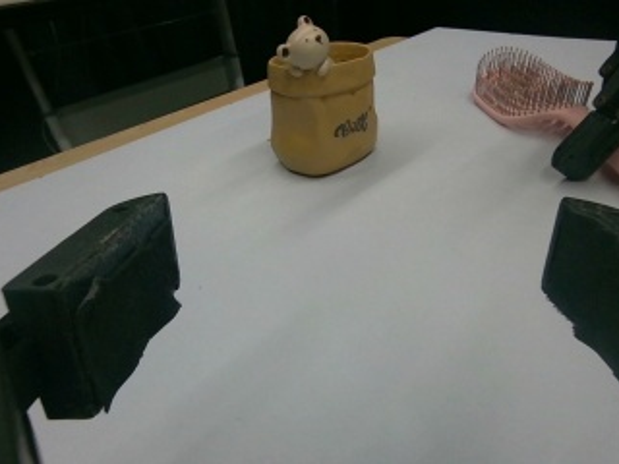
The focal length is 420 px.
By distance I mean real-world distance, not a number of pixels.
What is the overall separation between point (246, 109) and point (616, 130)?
1.132 feet

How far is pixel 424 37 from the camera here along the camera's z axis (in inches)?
24.70

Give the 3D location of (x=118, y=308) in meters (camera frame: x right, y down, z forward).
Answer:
(-0.034, 0.014, 0.076)

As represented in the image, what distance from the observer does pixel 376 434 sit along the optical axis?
0.499 ft

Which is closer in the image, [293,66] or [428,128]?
[293,66]

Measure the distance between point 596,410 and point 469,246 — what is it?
10.3cm

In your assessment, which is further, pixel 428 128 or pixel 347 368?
pixel 428 128

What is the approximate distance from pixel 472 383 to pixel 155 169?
0.306 m

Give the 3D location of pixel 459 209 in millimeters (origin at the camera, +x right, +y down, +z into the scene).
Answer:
(95, -14, 261)

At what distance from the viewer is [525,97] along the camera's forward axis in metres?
0.345

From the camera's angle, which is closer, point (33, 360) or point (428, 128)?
point (33, 360)

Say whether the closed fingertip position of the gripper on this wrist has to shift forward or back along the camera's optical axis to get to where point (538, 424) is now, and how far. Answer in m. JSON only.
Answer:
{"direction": "forward", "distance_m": 0.035}

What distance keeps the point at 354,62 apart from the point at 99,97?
5.271 feet

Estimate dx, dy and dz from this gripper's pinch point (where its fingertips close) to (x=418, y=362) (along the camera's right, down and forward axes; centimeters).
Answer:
(3.1, 5.3, 6.4)

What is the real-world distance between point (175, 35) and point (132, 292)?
1.915 metres

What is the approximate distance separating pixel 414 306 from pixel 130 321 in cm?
14.8

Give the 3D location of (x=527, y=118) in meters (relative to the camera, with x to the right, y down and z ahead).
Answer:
(0.180, -0.093, 0.336)

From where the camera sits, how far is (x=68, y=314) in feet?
0.215

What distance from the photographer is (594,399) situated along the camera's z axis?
0.151m

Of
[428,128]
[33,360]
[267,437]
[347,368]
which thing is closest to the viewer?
[33,360]

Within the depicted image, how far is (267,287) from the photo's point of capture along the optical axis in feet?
0.738

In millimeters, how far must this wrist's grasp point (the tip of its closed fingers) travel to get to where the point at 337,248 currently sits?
134

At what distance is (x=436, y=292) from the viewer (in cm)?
20.5

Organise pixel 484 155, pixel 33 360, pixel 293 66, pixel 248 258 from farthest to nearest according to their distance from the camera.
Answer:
1. pixel 484 155
2. pixel 293 66
3. pixel 248 258
4. pixel 33 360

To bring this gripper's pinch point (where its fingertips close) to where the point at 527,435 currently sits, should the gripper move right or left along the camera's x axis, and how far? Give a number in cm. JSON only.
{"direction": "right", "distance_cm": 6.1}

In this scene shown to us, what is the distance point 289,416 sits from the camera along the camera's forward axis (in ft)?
0.534

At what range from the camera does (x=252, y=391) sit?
174 mm
